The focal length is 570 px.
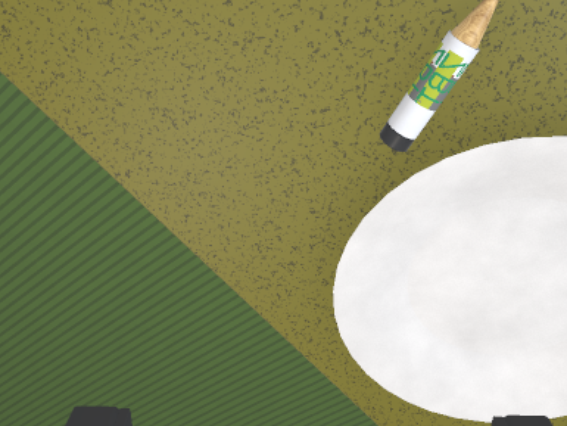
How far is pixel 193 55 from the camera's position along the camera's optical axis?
311mm

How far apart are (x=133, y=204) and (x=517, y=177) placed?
1.10 m

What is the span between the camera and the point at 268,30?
0.983 ft

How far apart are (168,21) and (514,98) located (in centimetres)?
19.2

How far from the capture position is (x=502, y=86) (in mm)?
306

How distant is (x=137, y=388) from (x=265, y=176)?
1.48 m

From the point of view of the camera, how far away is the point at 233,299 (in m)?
1.45

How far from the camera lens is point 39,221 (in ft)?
4.49

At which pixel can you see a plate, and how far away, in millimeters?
[529,279], 371 millimeters

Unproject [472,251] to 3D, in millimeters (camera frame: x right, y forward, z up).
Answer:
(118, 362, -24)

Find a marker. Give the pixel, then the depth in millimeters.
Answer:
(439, 75), 287 millimeters

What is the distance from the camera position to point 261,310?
0.41 m

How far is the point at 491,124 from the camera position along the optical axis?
318mm

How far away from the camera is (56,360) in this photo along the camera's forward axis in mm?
1636

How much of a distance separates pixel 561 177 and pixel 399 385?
18.3 cm

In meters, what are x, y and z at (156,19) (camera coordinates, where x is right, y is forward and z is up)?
(-0.068, 0.302, 0.104)
